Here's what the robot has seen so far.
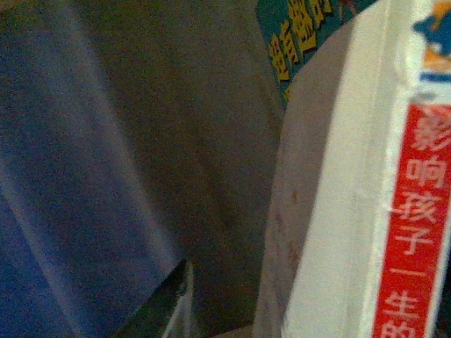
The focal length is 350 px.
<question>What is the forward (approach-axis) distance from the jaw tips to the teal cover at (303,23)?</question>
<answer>0.103 meters</answer>
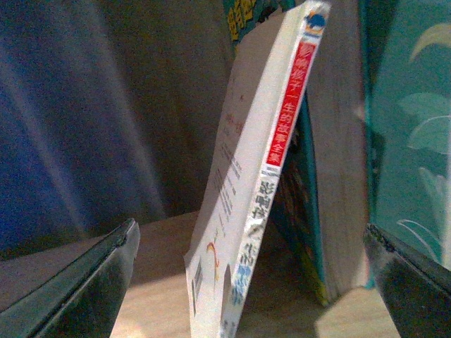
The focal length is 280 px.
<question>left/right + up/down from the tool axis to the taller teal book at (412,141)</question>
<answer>0.083 meters right; 0.014 meters up</answer>
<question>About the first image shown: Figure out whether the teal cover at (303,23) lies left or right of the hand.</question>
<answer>right</answer>
